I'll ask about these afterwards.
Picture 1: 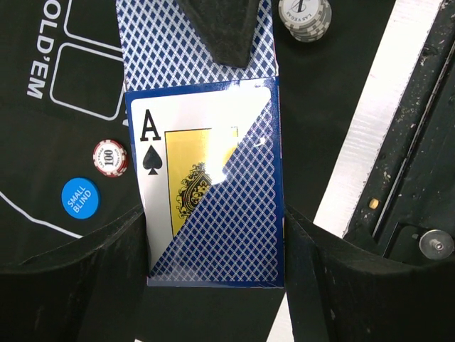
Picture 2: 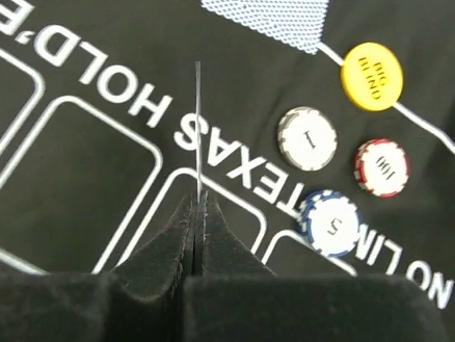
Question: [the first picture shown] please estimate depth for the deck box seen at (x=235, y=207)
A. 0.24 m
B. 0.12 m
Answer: B.

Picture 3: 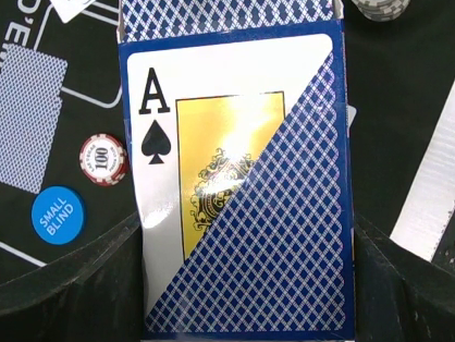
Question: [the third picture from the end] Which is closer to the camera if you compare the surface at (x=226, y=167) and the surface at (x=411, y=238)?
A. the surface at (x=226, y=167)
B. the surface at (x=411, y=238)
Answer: A.

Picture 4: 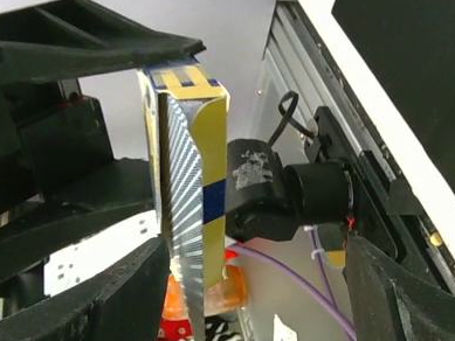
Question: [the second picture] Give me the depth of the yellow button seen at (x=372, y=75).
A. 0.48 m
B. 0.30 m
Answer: B.

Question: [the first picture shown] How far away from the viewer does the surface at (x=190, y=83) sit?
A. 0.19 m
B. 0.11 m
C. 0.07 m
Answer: B.

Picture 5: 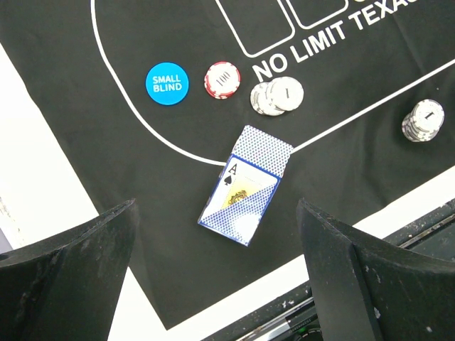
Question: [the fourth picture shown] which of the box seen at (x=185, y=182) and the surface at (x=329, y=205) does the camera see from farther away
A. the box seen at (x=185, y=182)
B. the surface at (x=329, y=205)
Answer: B.

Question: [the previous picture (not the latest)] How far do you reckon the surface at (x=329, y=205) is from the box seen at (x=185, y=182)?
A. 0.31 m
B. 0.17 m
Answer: A.

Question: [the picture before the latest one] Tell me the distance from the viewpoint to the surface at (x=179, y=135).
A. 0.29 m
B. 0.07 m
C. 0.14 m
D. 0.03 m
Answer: C.

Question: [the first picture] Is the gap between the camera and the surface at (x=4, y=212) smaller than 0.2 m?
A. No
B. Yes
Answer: A.

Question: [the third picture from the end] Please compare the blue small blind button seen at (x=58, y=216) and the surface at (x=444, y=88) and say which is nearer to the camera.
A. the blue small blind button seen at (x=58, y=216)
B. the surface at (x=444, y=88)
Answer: B.

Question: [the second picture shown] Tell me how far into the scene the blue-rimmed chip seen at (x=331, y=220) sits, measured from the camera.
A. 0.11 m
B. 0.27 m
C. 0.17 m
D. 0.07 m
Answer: B.

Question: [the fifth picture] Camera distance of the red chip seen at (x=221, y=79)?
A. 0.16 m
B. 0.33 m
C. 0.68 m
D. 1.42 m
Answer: B.

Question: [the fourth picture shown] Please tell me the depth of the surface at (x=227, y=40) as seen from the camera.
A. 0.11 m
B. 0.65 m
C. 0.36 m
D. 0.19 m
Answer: B.

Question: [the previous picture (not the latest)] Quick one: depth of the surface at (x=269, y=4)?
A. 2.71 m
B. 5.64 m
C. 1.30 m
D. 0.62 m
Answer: D.

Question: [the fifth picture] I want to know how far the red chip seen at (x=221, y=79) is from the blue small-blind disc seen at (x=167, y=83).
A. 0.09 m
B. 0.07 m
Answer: B.

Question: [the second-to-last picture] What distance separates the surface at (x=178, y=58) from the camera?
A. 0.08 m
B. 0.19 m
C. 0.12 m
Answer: B.

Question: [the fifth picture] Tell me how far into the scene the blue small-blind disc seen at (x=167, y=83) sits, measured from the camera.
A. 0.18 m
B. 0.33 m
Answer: B.

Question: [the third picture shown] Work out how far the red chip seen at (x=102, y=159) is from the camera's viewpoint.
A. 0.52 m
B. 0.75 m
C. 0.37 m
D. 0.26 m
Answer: C.

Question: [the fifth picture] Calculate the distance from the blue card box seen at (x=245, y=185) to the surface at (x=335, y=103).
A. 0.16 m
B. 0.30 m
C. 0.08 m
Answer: A.

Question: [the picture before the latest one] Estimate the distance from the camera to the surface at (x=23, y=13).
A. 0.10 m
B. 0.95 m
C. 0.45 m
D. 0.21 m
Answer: D.

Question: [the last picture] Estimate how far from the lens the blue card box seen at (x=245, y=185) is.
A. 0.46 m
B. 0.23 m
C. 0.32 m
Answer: C.

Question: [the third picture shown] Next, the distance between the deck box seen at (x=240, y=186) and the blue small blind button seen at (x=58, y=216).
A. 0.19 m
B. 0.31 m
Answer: B.

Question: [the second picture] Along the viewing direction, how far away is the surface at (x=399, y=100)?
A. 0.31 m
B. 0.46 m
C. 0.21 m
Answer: A.

